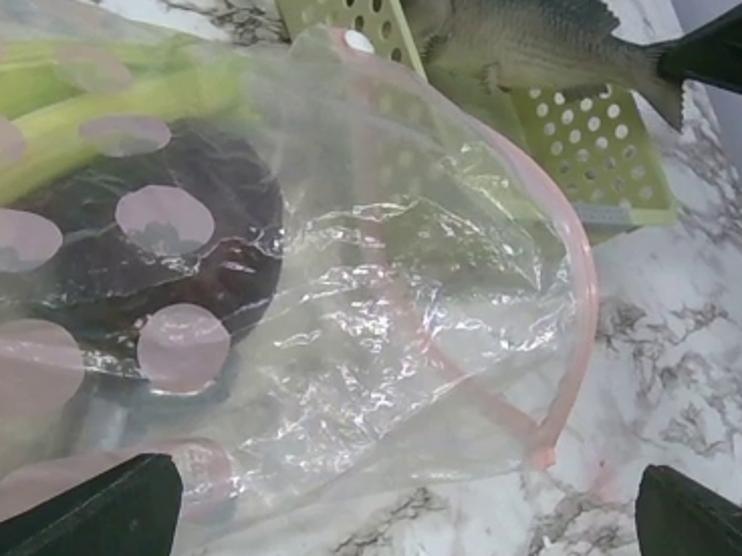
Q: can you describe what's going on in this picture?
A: a clear plastic bag with pink dots and a pink zip edge lies on a white marbled surface, with something dark and rounded and some long green pieces showing through it. behind it there's a green basket with holes and a fish that looks like a toy or model. black gripper parts poke in at the edges.
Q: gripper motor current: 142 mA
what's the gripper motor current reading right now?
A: 142 mA
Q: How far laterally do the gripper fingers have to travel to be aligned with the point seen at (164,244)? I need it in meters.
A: 0.067 metres to the left to line up with the point seen at (164,244).
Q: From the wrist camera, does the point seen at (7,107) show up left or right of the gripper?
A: Easy: left.
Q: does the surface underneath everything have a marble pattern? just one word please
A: yes
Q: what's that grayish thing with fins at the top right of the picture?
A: a fish, maybe a toy one
